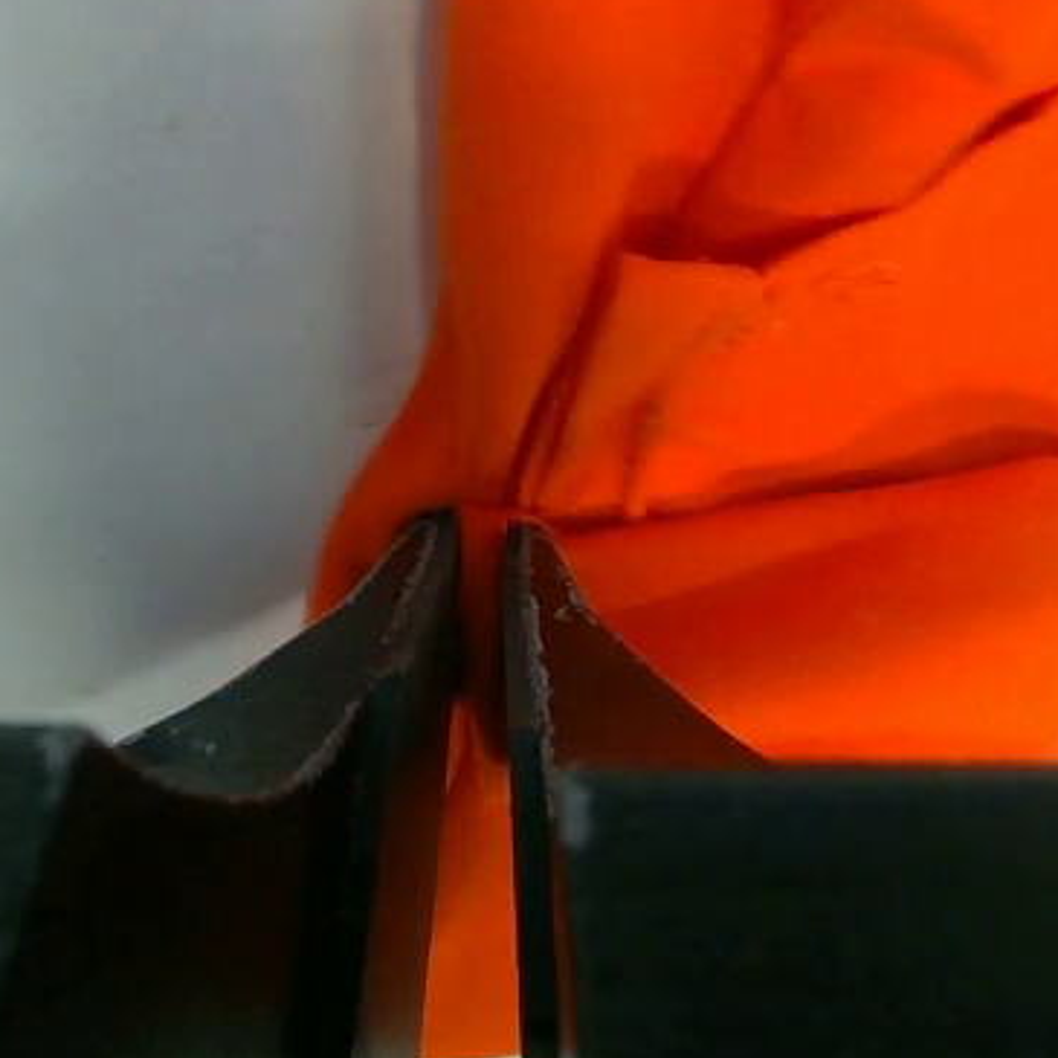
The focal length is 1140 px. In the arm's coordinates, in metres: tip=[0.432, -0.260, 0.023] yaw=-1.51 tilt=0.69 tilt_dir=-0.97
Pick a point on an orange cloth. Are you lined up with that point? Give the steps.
Orange cloth: at (931, 97)
Going straight down, the gripper lands at: (481, 542)
Gap right in the image ≈ 0.073 m
Gap up in the image ≈ 0.049 m
Image right, in the arm's axes = (cos(yaw), sin(yaw)) = (cos(-1.51), sin(-1.51)) = (0.061, -0.998)
Image up, in the arm's axes = (-sin(yaw), cos(yaw)) = (0.998, 0.061)
Move = gap right × image right + gap up × image up = 0.073 × (0.061, -0.998) + 0.049 × (0.998, 0.061) = (0.053, -0.070) m
New position = tip + move = (0.432, -0.260) + (0.053, -0.070) = (0.485, -0.330) m
Distance to move = √(0.053² + (-0.070)²) = 0.088 m
Lined up (within 0.02 m)? 0.088 ≥ 0.02, so no
